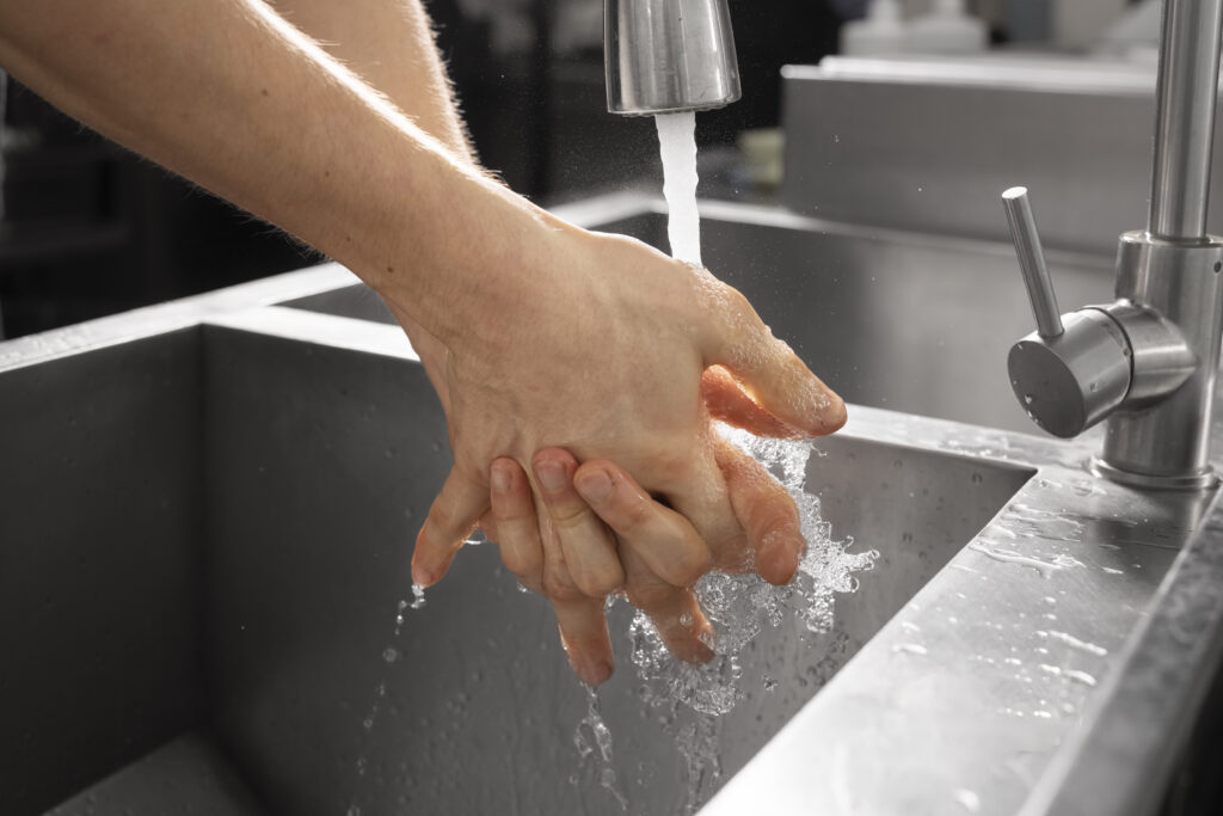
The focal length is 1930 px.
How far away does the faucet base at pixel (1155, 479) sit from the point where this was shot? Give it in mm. 779 mm.
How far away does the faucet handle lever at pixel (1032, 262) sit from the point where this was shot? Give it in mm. 755 mm.
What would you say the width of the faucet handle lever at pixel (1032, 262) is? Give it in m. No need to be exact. 0.01 m.
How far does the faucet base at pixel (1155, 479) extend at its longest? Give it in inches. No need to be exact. 2 in.
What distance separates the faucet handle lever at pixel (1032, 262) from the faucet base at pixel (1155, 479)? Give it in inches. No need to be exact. 4 in.
